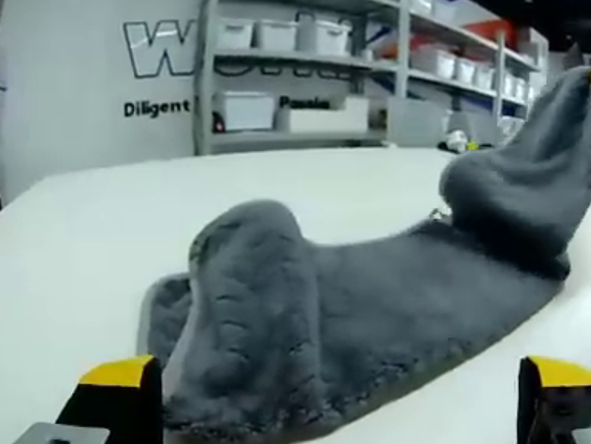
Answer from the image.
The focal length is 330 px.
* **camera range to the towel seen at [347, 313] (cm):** 22
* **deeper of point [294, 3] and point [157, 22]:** point [294, 3]
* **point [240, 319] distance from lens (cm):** 18
